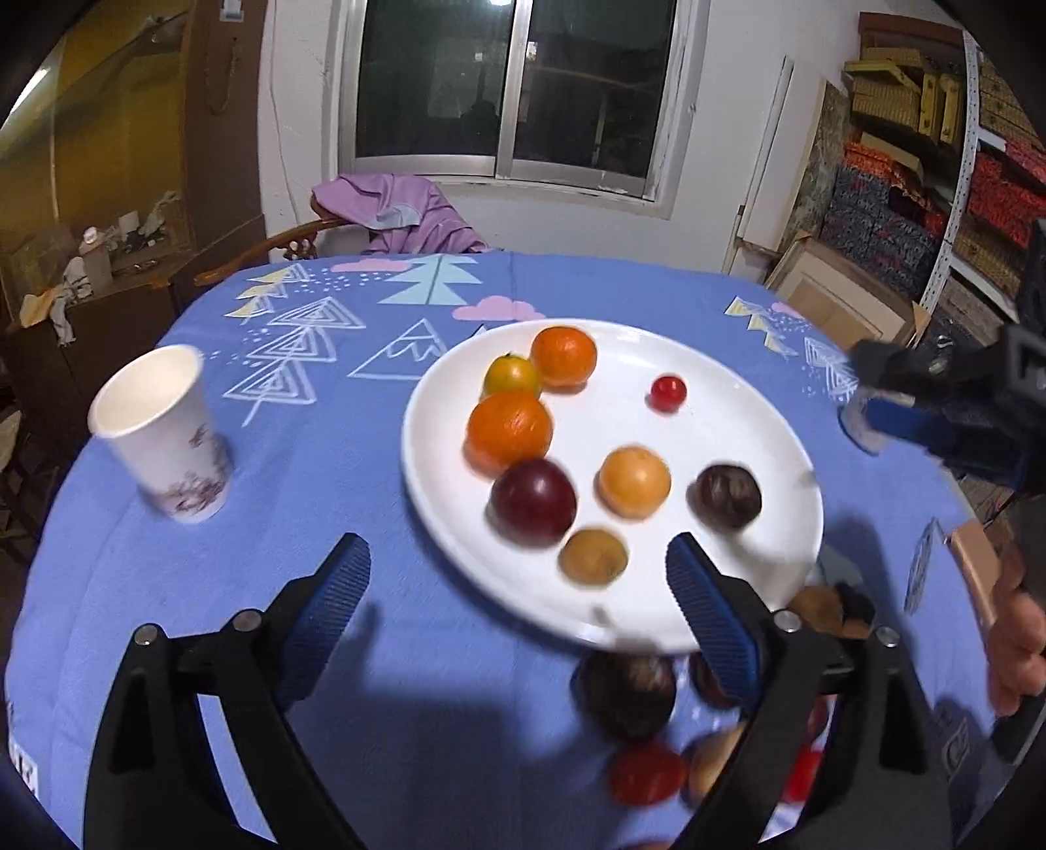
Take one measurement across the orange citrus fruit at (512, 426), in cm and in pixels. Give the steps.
True size ≈ 4.8 cm
Opposite edges: (463, 447), (547, 413)
Apparent size = √((547 − 463)² + (447 − 413)²) = 91 px
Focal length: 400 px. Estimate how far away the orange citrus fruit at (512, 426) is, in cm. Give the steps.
Distance = focal length × true size / apparent size = 400 × 4.8 / 91 = 21.1 cm
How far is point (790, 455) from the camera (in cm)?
23.0
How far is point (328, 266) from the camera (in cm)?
43.2
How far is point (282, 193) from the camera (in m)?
0.978
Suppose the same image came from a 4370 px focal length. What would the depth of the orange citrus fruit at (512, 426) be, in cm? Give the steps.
Distance = focal length × true size / apparent size = 4370 × 4.8 / 91 = 230.5 cm
